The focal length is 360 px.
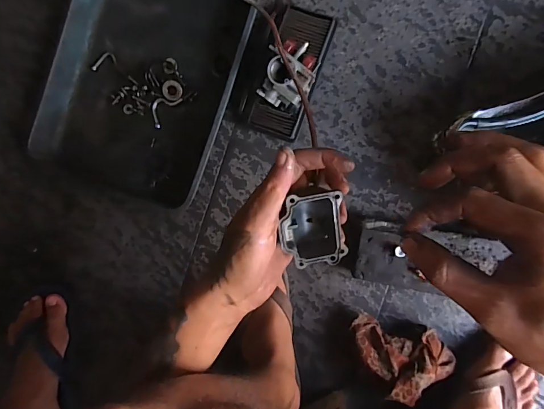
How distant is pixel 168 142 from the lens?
0.555 m

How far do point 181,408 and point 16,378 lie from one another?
50.9 cm

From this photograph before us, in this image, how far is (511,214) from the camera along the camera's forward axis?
7.03 inches

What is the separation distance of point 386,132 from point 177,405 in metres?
0.443

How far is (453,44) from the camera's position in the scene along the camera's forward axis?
0.505 meters

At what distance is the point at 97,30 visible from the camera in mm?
562

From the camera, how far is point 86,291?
588 mm

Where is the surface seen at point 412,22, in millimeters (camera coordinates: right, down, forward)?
(203, -260, 509)

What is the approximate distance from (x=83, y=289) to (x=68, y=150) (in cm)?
22.4

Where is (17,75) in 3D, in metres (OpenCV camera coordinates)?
(-0.410, -0.209, 0.587)

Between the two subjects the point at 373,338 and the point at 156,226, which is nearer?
the point at 373,338

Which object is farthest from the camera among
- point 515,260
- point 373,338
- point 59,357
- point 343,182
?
point 59,357

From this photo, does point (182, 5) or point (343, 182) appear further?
point (182, 5)

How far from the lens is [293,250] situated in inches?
11.70

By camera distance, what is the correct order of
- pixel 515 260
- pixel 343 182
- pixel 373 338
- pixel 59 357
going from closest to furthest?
pixel 515 260
pixel 343 182
pixel 373 338
pixel 59 357

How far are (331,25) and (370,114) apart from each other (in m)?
0.136

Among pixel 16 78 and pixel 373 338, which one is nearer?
pixel 373 338

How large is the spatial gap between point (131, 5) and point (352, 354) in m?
0.628

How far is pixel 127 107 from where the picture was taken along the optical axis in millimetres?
565

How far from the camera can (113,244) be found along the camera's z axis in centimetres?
58.0

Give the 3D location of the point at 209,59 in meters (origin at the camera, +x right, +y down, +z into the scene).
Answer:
(-0.093, -0.215, 0.535)

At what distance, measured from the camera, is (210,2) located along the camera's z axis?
51.5 cm

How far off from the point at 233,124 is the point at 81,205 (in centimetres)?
28.0
